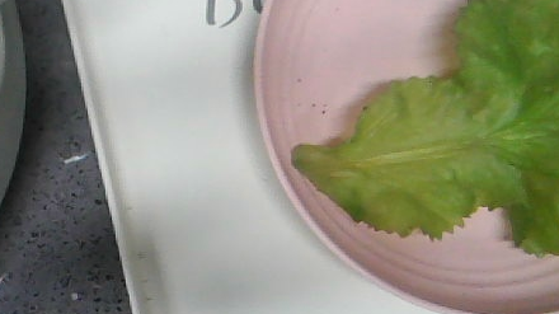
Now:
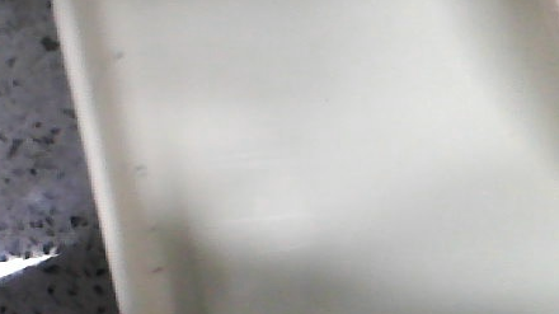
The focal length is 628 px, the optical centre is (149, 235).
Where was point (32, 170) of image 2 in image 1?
[91, 253]
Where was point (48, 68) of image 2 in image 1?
[99, 210]
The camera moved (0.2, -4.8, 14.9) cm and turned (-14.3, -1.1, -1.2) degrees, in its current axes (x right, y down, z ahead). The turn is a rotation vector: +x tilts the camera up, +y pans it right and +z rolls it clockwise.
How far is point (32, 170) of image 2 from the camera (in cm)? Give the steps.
Match in image 1: (91, 253)
Lens distortion: small
Corrected for the turn = (91, 253) rotated by (14.3, 1.1, 1.2) degrees = (103, 93)
Parallax in y = 93 - 170 = -77 px
Pixels from centre = 93 - 235 = -142 px
Depth = (focal length * move down - pixels from centre * move ahead) / parallax = (628 * (-4.8) - (-142) * 14.9) / (-77) = (-3014.4 - (-2115.8)) / (-77) = -898.6 / (-77) = 11.7 cm
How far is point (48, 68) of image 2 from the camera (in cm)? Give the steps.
Match in image 1: (99, 210)
Lens distortion: small
Corrected for the turn = (99, 210) rotated by (14.3, 1.1, 1.2) degrees = (112, 47)
Parallax in x = 112 - 48 = 64 px
Pixels from centre = 112 - 149 = -37 px
Depth = (focal length * move right - pixels from centre * move ahead) / parallax = (628 * 0.2 - (-37) * 14.9) / 64 = (125.6 - (-551.3)) / 64 = 676.9 / 64 = 10.6 cm
